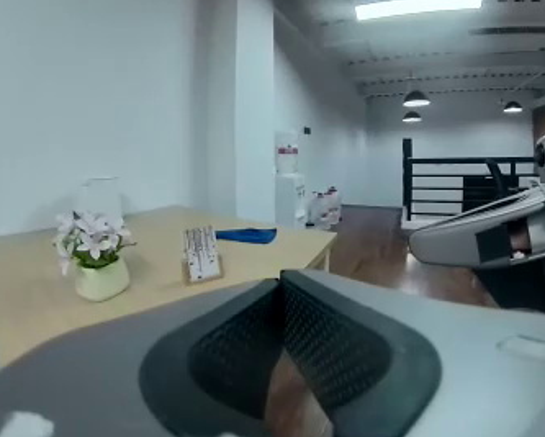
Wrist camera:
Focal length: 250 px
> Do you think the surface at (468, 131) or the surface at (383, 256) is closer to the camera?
the surface at (383, 256)
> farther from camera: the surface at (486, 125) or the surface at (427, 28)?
the surface at (486, 125)
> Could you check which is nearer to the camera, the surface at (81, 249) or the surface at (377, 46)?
the surface at (81, 249)
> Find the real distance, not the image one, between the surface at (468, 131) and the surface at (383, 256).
approximately 4.02 meters
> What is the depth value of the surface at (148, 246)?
approximately 0.84 meters
